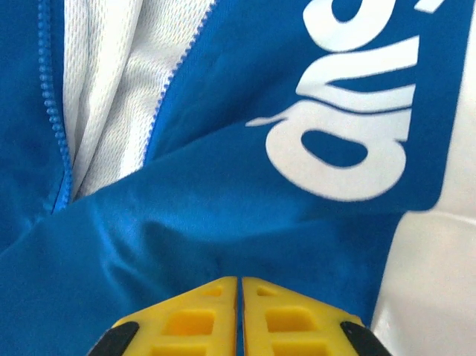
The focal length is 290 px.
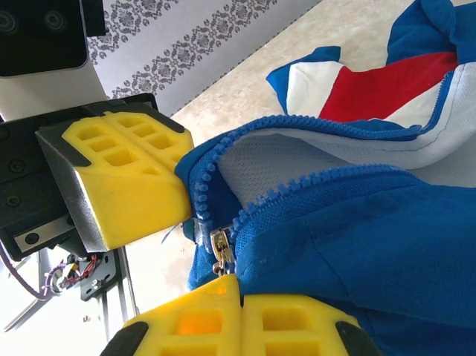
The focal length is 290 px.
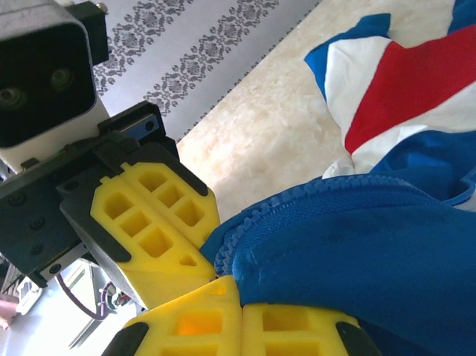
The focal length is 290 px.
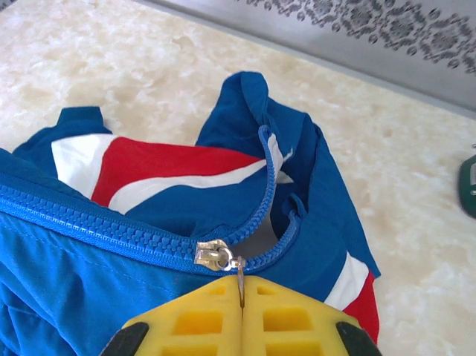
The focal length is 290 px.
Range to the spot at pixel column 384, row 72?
Around 0.476 m.

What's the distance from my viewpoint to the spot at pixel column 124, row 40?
Around 0.516 m.

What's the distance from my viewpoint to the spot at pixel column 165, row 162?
Around 0.342 m.

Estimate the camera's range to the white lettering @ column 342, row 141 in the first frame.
Around 0.105 m.

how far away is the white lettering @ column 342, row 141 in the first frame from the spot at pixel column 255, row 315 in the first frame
Around 0.068 m.

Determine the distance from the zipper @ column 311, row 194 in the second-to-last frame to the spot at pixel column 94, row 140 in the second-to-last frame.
Around 0.109 m.

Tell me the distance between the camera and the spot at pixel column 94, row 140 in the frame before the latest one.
Around 0.140 m.

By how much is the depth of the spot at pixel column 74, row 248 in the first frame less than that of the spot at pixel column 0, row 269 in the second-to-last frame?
0.874 m.

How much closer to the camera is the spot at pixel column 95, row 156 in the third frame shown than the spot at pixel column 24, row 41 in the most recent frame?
0.387 m.

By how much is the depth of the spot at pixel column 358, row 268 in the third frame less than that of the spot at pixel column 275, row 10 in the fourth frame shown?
0.416 m.

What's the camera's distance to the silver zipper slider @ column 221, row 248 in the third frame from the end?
Around 0.095 m.

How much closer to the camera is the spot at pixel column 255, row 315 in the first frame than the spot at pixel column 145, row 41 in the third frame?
0.545 m.

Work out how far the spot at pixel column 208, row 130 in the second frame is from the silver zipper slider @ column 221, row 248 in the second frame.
Around 0.496 m.

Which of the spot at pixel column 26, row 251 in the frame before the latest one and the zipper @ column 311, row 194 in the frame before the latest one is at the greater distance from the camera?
The spot at pixel column 26, row 251 in the frame before the latest one.

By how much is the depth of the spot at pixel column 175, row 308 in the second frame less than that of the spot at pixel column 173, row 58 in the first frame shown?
0.055 m.

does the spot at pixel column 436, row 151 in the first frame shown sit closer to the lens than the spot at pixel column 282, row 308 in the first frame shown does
No.

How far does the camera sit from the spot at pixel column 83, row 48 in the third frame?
Around 0.103 m.

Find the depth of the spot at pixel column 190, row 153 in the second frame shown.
Around 0.105 m.

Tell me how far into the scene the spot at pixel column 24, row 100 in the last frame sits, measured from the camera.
Around 0.456 m.

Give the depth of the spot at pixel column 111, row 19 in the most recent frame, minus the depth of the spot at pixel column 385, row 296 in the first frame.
0.438 m.

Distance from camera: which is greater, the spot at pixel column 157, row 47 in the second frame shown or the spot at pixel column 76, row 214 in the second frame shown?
The spot at pixel column 157, row 47 in the second frame shown.

